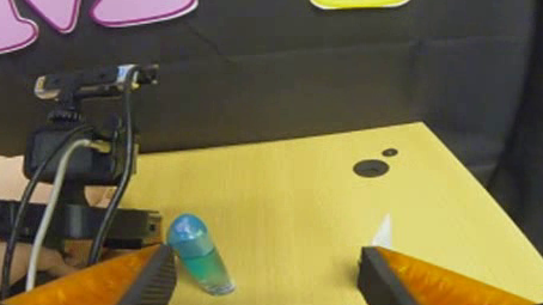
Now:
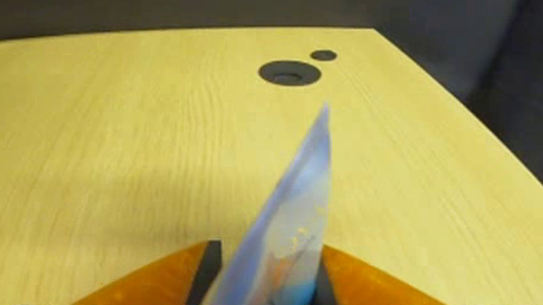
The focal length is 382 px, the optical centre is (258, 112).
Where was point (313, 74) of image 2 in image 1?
[385, 167]
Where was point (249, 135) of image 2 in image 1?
[352, 210]
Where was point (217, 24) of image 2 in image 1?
[317, 134]
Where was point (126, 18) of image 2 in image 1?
[257, 136]
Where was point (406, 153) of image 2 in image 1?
[435, 211]
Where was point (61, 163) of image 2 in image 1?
[256, 233]
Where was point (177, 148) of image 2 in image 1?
[317, 220]
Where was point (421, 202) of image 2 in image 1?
[441, 236]
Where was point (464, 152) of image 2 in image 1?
[469, 207]
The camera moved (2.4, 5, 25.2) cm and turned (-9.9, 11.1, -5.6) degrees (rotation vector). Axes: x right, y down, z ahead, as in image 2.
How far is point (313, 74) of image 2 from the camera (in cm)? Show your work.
Match in image 1: (385, 167)
Lens distortion: too large to triangulate
Estimated depth ≈ 35.8 cm
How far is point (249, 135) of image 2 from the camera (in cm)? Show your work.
Match in image 1: (352, 210)
Lens distortion: too large to triangulate
Estimated depth ≈ 27.1 cm
